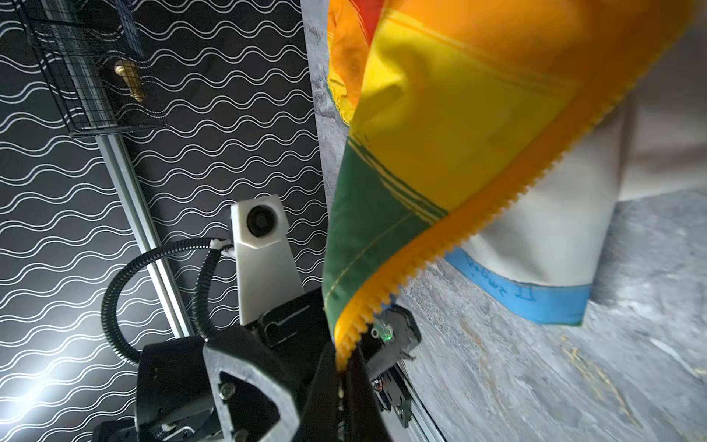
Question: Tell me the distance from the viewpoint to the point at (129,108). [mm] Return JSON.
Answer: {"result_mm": 469}

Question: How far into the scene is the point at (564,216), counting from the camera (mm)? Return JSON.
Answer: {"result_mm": 108}

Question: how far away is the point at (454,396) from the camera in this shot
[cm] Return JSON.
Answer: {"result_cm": 25.3}

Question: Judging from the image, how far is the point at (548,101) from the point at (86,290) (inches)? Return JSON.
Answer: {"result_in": 29.9}

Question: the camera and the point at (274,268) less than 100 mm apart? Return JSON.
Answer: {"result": false}

